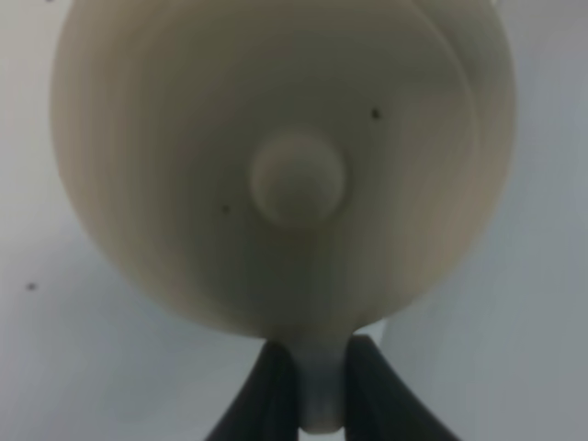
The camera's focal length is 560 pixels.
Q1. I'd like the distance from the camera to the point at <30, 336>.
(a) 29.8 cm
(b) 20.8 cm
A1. (b) 20.8 cm

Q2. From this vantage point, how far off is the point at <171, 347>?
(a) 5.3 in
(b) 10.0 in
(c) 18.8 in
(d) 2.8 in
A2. (b) 10.0 in

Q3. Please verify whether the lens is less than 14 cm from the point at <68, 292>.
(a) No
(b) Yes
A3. (a) No

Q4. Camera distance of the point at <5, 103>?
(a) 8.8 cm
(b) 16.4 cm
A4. (b) 16.4 cm

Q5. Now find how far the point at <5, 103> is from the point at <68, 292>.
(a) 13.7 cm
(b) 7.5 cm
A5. (b) 7.5 cm

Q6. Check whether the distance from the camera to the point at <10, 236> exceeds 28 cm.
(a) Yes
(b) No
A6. (b) No

